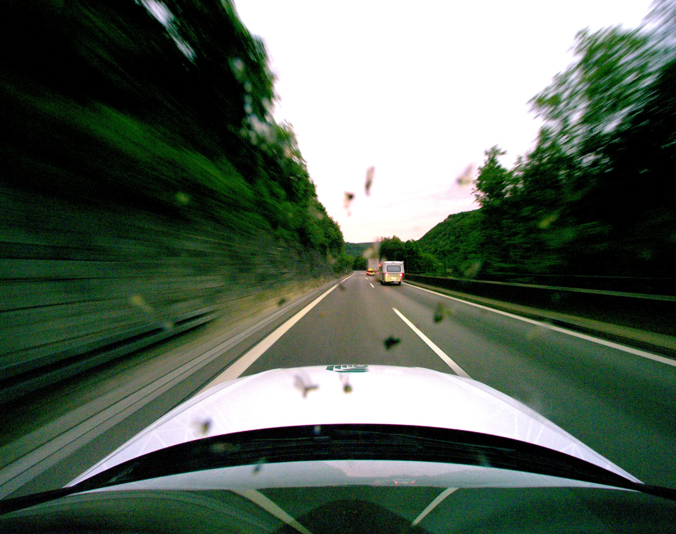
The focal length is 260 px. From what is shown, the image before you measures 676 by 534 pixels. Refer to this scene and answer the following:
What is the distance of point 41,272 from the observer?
3.10 meters

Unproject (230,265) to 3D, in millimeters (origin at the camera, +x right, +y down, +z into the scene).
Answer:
(-3325, -31, 8049)

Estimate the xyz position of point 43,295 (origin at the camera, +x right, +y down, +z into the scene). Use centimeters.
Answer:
(-350, 33, 315)

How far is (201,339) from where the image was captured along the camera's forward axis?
212 inches

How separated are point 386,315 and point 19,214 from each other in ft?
25.6

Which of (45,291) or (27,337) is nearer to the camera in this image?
(27,337)

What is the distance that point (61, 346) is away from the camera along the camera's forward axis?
9.91 feet

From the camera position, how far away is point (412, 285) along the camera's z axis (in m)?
22.6

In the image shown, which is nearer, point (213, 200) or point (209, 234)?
point (209, 234)

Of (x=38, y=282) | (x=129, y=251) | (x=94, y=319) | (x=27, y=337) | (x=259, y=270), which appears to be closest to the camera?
(x=27, y=337)

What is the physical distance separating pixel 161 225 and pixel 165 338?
259 centimetres

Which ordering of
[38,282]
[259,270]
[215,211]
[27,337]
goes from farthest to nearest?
[259,270] > [215,211] > [38,282] > [27,337]

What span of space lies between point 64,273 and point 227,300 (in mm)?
3846

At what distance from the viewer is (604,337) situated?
543 centimetres

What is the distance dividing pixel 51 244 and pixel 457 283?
16.1m

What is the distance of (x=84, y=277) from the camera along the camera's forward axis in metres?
3.61

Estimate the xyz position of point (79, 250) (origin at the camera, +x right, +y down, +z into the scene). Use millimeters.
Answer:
(-3611, -231, 3677)

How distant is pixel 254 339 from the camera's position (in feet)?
18.7

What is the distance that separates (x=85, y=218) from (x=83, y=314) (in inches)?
61.2

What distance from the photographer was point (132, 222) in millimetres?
4862

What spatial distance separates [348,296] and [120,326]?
11.0 metres

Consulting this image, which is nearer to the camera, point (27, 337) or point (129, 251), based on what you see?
point (27, 337)

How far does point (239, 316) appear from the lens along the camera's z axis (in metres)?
7.35
